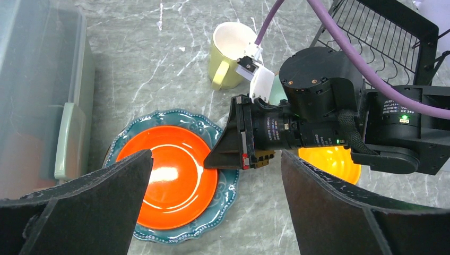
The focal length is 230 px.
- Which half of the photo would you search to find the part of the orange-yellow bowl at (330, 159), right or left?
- right
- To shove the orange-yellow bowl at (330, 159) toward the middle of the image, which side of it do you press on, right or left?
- right
